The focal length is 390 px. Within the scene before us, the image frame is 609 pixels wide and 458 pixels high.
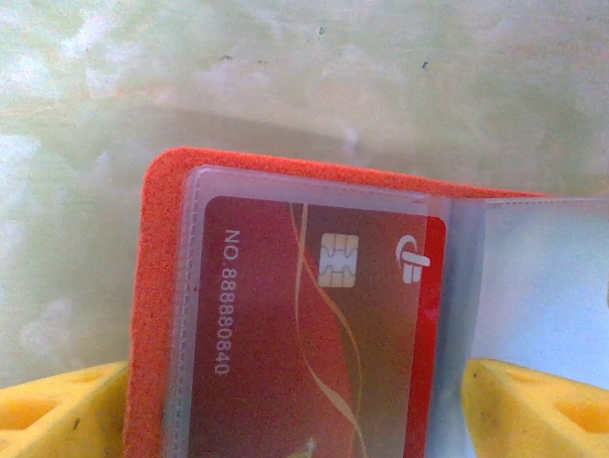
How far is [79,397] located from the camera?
0.069 meters

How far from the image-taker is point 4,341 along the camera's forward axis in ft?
0.285

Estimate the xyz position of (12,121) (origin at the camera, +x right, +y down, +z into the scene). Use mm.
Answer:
(-66, -24, 86)

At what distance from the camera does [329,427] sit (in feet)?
0.276

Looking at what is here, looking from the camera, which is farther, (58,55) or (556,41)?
(556,41)

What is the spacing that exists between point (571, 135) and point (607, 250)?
35mm

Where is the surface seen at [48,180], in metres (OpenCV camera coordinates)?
(-0.059, -0.011, 0.088)

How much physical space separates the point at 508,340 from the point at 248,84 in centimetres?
9.1

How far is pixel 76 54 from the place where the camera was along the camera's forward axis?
0.088 m

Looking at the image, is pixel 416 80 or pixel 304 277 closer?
pixel 304 277

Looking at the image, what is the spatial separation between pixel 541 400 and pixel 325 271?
0.046 metres

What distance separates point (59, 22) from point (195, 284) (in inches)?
2.67

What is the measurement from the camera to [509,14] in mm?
106

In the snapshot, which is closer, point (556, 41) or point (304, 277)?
point (304, 277)

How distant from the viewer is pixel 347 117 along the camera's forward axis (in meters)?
0.099

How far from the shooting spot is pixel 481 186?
4.17 inches

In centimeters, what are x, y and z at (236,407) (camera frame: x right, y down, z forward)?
(-1.4, 3.6, 7.8)

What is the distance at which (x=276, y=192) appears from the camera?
78mm

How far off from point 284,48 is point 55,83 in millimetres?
54

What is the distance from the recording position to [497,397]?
0.080 meters

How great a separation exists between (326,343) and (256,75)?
65 mm
